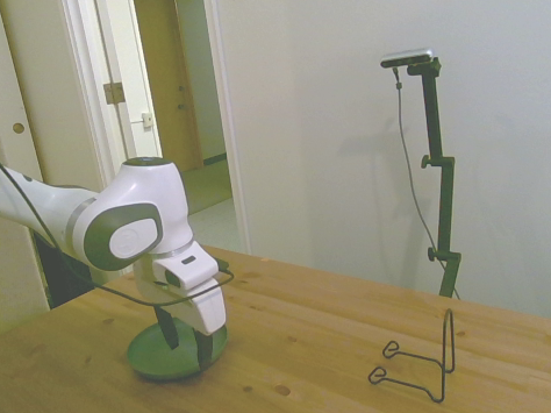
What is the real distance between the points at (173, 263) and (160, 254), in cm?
2.3
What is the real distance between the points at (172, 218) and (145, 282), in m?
0.17
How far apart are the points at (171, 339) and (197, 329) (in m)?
0.12
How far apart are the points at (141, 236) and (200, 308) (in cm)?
13.5
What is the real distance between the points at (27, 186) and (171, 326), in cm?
33.6
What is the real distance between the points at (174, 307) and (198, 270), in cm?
10.2
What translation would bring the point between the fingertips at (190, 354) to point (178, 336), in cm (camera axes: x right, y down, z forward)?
-2.5, -2.0, 2.8
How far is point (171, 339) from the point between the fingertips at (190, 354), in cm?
4.4
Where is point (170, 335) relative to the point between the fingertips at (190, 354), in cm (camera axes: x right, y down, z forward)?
-3.6, -2.7, 1.5
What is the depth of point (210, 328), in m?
0.65
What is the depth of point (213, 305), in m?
0.65
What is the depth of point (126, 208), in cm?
58.3
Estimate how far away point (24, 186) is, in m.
0.59
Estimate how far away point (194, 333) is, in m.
0.70
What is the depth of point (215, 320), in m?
0.66
